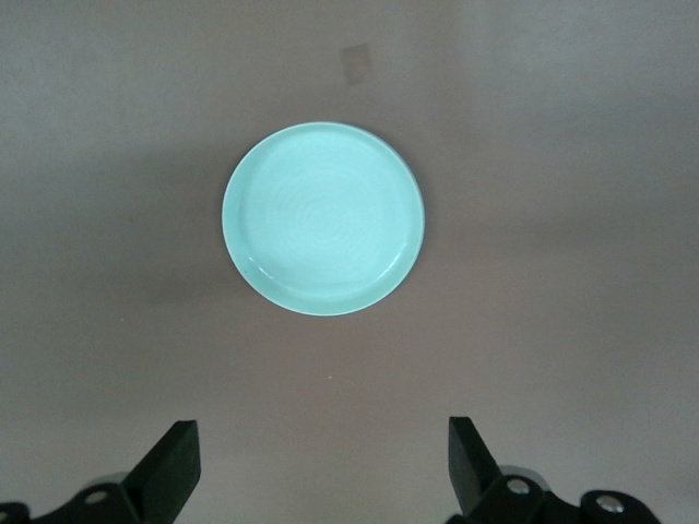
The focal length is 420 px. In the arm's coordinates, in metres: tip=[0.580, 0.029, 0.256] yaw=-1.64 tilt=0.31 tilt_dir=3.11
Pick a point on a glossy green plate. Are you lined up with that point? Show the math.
Glossy green plate: pixel (324, 218)
Spot straight below the gripper: (337, 227)
Error right in the image ≈ -0.012 m
Error up in the image ≈ 0.008 m
Image right, in the arm's axes = (cos(yaw), sin(yaw)) = (cos(-1.64), sin(-1.64)) = (-0.069, -0.998)
Image up, in the arm's axes = (-sin(yaw), cos(yaw)) = (0.998, -0.069)
Move = error right · image right + error up · image up = -0.012 · (-0.069, -0.998) + 0.008 · (0.998, -0.069) = (0.009, 0.011) m
New position = tip + move = (0.580, 0.029) + (0.009, 0.011) = (0.589, 0.040) m
Distance to move = √(0.009² + 0.011²) = 0.014 m
Lined up (within 0.02 m)? 0.014 < 0.02, so yes
